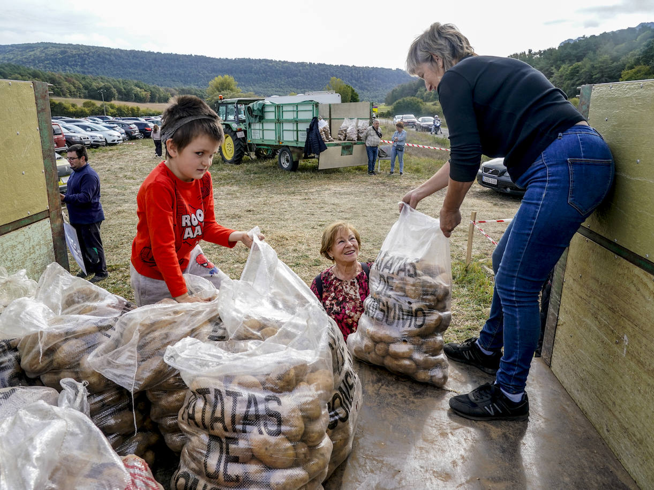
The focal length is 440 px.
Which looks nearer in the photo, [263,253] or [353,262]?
[263,253]

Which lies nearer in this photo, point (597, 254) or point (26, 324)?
point (26, 324)

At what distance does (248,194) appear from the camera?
9169 mm

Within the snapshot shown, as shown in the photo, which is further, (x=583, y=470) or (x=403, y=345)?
(x=403, y=345)

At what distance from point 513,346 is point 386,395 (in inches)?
22.7

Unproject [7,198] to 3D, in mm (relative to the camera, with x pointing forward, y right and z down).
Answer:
(1995, -1470, -213)

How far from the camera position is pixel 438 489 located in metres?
1.46

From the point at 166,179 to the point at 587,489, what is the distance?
193 cm

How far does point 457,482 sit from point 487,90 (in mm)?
1410

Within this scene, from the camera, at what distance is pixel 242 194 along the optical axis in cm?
917

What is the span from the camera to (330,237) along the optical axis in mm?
2666

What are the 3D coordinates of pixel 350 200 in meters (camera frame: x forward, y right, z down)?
(8.62, 0.45, -0.87)

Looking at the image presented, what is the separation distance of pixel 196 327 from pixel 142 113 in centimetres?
5898

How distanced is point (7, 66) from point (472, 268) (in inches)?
3320

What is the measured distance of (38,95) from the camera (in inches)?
88.8

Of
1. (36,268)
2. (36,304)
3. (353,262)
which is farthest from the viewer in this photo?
(353,262)

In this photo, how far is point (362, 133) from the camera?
472 inches

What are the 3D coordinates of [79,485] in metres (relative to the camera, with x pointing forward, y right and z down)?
(0.94, -0.54, 0.52)

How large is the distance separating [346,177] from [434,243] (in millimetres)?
9311

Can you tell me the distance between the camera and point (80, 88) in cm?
5971

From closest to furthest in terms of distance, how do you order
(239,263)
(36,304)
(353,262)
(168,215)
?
(36,304)
(168,215)
(353,262)
(239,263)

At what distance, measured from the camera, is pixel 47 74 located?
63.9 meters

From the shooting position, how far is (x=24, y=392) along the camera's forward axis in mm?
1208
